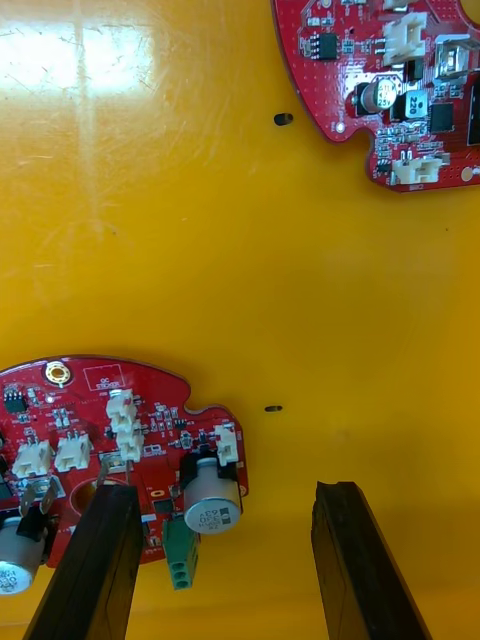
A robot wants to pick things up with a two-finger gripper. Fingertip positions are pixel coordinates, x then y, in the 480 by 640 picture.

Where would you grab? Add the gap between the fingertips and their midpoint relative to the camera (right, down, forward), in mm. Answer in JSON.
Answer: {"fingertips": [[159, 472], [253, 481]], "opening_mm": 30, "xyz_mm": [-7, 51, 119]}

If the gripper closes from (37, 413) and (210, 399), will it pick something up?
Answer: Yes

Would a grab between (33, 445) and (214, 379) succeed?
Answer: Yes

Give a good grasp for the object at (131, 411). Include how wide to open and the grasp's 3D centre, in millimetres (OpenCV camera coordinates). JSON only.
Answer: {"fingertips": [[63, 418], [187, 422]], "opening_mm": 33, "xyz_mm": [-29, 31, 109]}

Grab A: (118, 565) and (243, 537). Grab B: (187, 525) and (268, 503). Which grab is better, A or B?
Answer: A

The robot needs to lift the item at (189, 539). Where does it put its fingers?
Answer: [[134, 560], [227, 540]]

